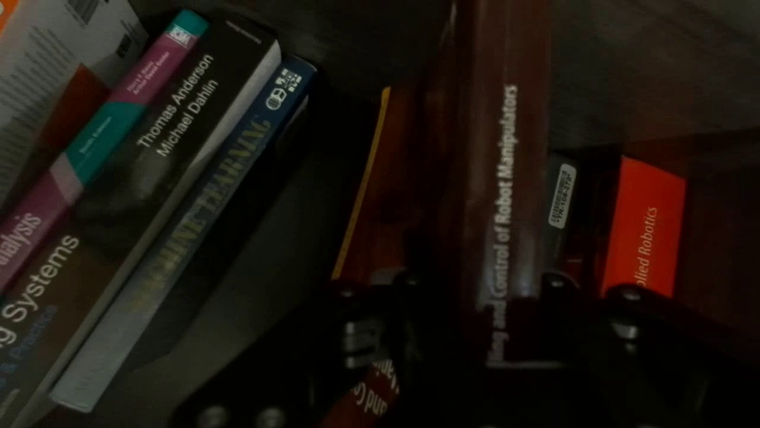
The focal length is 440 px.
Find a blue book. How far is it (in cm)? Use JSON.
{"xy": [80, 387], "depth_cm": 21.6}
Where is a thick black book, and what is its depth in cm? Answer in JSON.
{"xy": [67, 286], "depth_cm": 20.8}
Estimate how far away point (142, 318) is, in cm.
22.7
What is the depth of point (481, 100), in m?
0.12
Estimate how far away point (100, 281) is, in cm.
21.1
